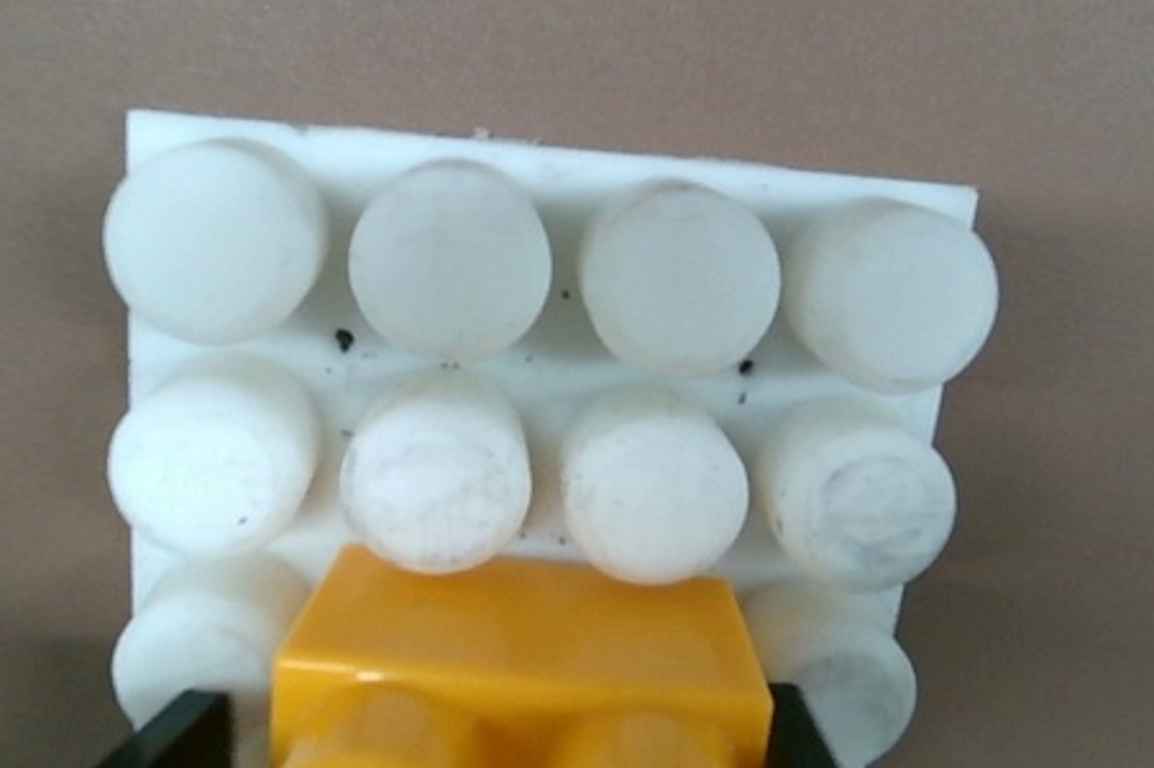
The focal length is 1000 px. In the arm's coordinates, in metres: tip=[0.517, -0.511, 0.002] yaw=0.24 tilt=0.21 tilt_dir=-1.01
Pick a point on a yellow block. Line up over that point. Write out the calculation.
Yellow block: at (518, 751)
Where the gripper would land: (488, 711)
Error right in the image ≈ 0.005 m
Error up in the image ≈ 0.019 m, after correcting for the viewing angle (in raw pixels, the point is below the landing spot)
Image right, in the arm's axes = (cos(yaw), sin(yaw)) = (cos(0.24), sin(0.24)) = (0.971, 0.238)
Image up, in the arm's axes = (-sin(yaw), cos(yaw)) = (-0.238, 0.971)
Move = error right * image right + error up * image up = 0.005 * (0.971, 0.238) + 0.019 * (-0.238, 0.971) = (0.000, 0.020) m
Target = tip + move = (0.517, -0.511) + (0.000, 0.020) = (0.517, -0.491) m
Length of the move = sqrt(0.000^2 + 0.020^2) = 0.02000 m
Lined up before moving (within 0.02 m)? 0.02000 >= 0.02, so no
